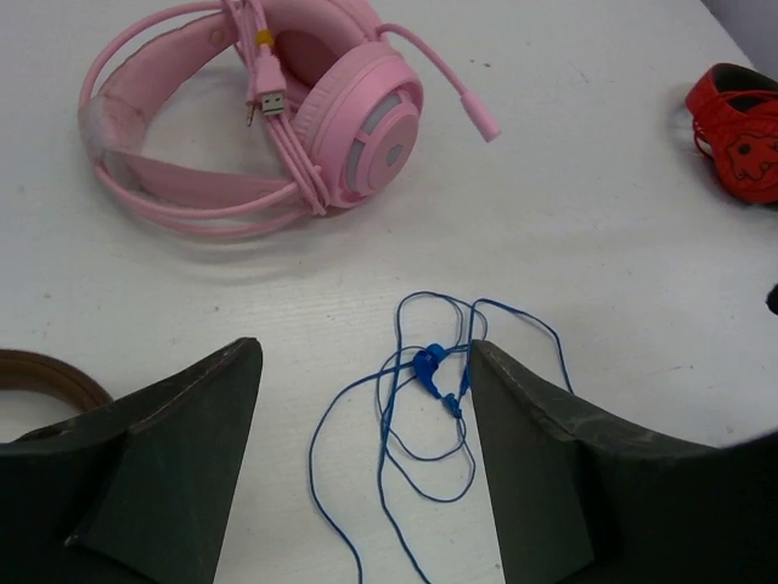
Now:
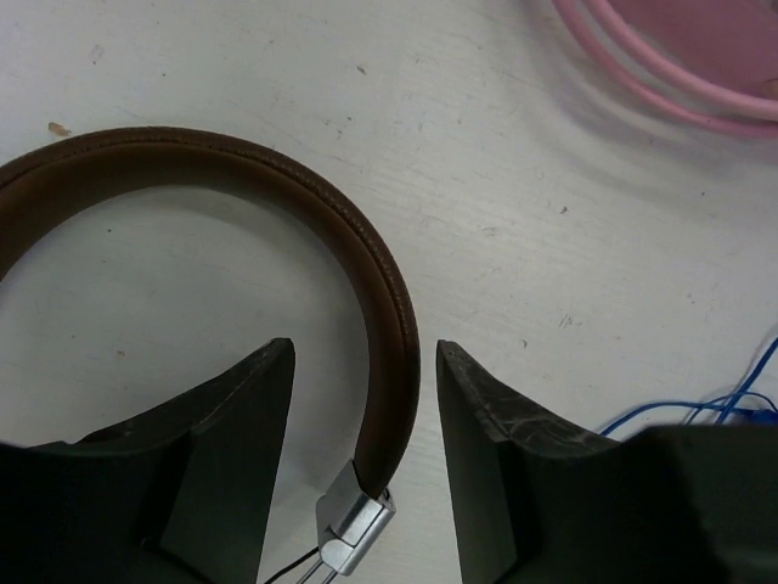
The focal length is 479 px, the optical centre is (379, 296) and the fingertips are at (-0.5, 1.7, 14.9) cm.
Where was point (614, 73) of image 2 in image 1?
[187, 230]
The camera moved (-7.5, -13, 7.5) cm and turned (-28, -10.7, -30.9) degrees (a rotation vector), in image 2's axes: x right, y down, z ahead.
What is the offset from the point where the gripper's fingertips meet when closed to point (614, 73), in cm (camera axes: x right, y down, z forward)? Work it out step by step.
In image 1: (187, 230)
Lens distortion: small
Without the rotation = (187, 230) rotated by (28, 10.7, 30.9) degrees = (390, -121)
Shift in x = 390 - 614 = -224 px
Pixels from centre = 390 - 379 = 11 px
Depth = (focal length × move right - pixels from centre × move ahead) / shift = (479 × (-7.5) - 11 × 7.5) / (-224) = (-3592.5 - 82.5) / (-224) = -3675 / (-224) = 16.4 cm
Right of the camera = (x - centre x) × depth / focal length = (614 - 379) × 16.4 / 479 = 8.0 cm
Down from the camera = (y - centre y) × depth / focal length = (73 - 296) × 16.4 / 479 = -7.6 cm
From the fingertips = (right, down, depth) - fingertips = (8.0, -7.6, 16.4) - (-0.5, 1.7, 14.9) = (8.5, -9.3, 1.5) cm
Would closing now pinch that exact spot? no
